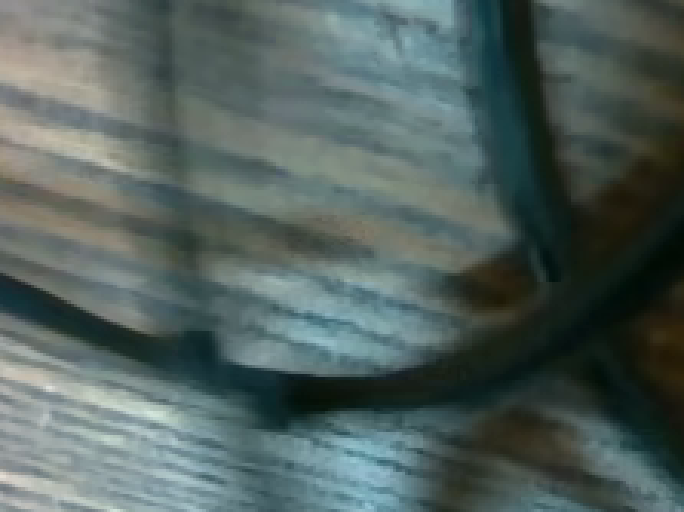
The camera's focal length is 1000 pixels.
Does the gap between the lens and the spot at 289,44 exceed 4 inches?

no

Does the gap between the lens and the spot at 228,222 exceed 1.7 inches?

yes

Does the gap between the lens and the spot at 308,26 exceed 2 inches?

yes

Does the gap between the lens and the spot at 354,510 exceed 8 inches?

no

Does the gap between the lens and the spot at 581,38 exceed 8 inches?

no

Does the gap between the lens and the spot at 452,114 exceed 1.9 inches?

yes

